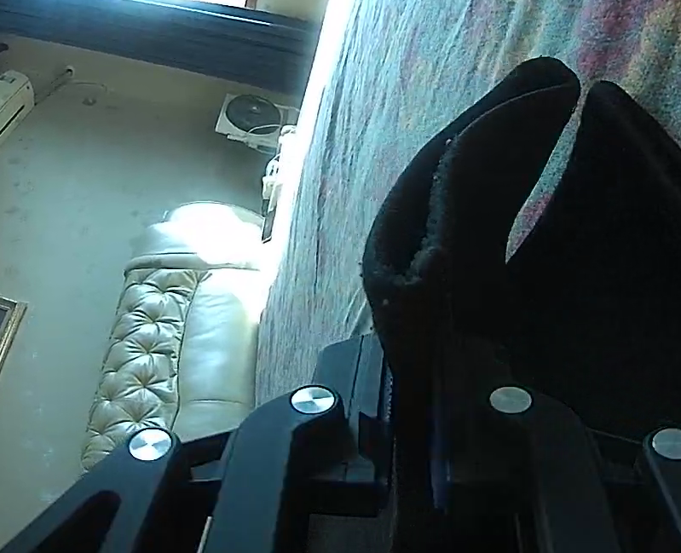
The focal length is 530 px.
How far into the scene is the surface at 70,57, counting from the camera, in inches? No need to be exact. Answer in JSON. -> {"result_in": 126}
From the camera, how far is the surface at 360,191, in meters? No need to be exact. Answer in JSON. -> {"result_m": 0.58}
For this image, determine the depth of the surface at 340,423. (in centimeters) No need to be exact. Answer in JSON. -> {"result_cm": 9}
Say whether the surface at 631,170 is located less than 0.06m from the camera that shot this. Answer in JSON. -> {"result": false}
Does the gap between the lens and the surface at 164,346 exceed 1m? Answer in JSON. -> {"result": true}
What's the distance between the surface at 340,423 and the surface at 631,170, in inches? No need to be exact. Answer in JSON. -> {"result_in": 4}
